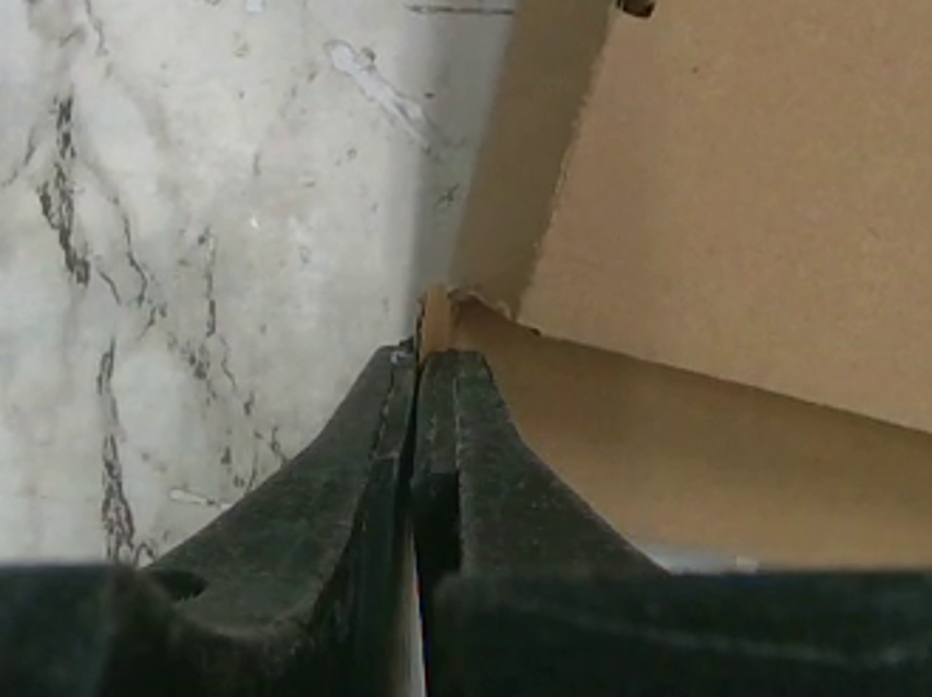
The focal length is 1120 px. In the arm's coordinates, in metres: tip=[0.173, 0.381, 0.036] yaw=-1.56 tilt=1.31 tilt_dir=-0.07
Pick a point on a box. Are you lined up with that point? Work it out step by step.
Box: at (927, 171)
Going straight down, the gripper lands at: (424, 368)
Offset right in the picture ≈ 0.058 m
Offset up in the picture ≈ 0.021 m
Picture right, in the arm's axes = (cos(yaw), sin(yaw)) = (cos(-1.56), sin(-1.56)) = (0.011, -1.000)
Picture up, in the arm's axes = (-sin(yaw), cos(yaw)) = (1.000, 0.011)
Move = offset right × picture right + offset up × picture up = 0.058 × (0.011, -1.000) + 0.021 × (1.000, 0.011) = (0.022, -0.058) m
New position = tip + move = (0.173, 0.381) + (0.022, -0.058) = (0.195, 0.323) m
Length of the move = √(0.022² + (-0.058)²) = 0.062 m
Lined up (within 0.02 m)? 0.062 ≥ 0.02, so no
